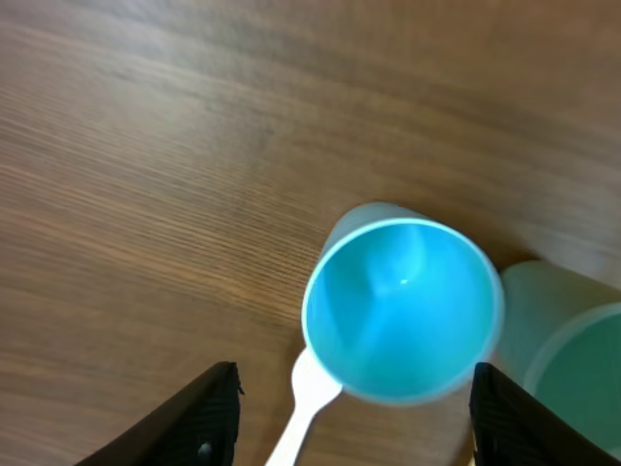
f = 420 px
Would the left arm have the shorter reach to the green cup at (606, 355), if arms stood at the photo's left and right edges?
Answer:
No
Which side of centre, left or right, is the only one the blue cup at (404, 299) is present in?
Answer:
Right
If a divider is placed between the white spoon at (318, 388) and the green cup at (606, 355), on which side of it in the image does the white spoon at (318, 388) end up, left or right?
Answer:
Left
